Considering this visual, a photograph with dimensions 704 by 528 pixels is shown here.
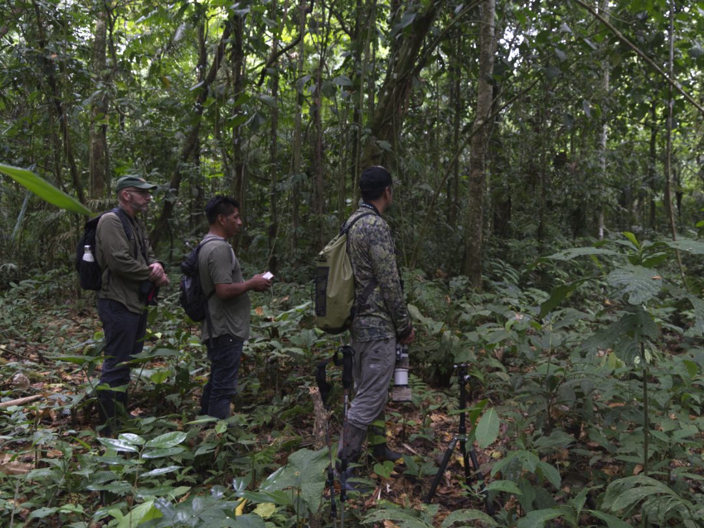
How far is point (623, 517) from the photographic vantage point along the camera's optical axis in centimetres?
254

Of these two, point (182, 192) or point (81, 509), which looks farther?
point (182, 192)

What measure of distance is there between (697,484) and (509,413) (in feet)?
4.19

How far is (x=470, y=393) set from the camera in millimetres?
4863

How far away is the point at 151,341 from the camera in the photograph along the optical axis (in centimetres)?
588

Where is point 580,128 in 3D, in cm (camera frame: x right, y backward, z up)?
(466, -1074, 276)

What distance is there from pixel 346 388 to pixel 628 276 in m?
1.60

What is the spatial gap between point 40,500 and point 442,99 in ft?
39.7

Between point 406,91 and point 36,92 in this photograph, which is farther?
point 36,92

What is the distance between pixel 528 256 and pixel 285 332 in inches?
236

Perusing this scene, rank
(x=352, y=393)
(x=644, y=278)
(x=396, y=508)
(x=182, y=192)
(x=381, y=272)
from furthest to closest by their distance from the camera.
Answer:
(x=182, y=192) > (x=352, y=393) > (x=381, y=272) > (x=396, y=508) > (x=644, y=278)

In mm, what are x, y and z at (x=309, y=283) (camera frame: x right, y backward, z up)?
(-644, -7941, -290)

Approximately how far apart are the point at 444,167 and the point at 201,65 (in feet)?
16.1

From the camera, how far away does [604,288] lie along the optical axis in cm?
798

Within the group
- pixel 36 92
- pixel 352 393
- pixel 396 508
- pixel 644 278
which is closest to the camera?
pixel 644 278

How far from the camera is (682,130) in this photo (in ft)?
25.8

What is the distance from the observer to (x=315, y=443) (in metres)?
3.08

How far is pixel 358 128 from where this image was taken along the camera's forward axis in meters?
4.87

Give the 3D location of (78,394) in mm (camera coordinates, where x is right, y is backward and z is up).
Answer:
(-2091, -4027, -999)

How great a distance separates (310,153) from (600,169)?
6.06 meters

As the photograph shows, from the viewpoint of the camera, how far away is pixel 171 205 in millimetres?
9281

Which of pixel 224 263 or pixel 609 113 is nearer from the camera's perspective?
pixel 224 263

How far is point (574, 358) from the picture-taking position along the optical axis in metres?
3.82
